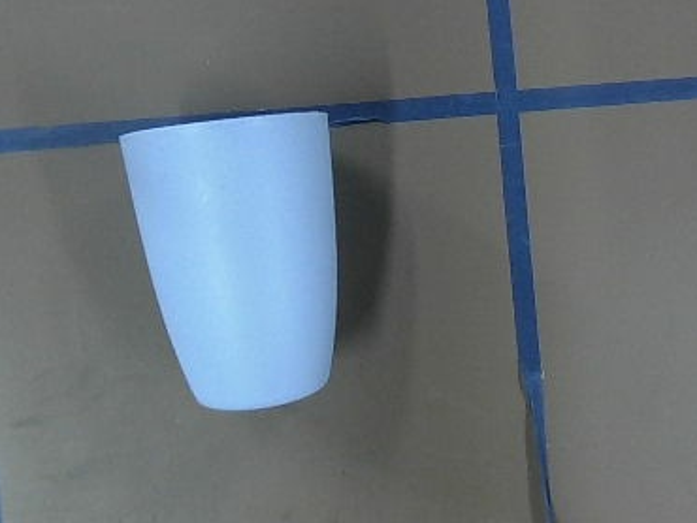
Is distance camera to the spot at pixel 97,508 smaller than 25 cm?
no
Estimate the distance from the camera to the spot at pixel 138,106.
about 38 cm
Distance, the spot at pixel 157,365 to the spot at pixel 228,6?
about 16 cm
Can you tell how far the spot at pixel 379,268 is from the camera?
about 38 cm
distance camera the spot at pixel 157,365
about 38 cm
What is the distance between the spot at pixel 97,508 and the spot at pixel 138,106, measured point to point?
about 17 cm
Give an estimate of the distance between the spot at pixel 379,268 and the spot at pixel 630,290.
about 11 cm
